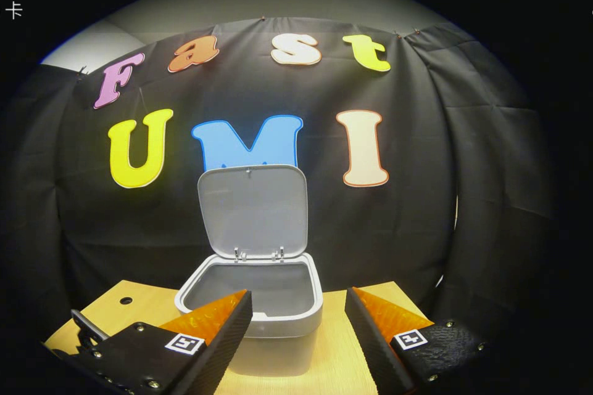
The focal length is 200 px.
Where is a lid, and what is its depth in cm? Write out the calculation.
Position in the image: (251, 196)
Edge pixels: (202, 214), (307, 210)
Size in pixels = √((307 − 202)² + (214 − 210)²) = 105 px
Real size ≈ 19.1 cm
Distance = focal length × real size ÷ size in pixels = 200 × 19.1 ÷ 105 = 36.4 cm
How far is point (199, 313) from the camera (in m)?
0.096
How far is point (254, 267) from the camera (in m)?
0.355
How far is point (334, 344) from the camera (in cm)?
37.7
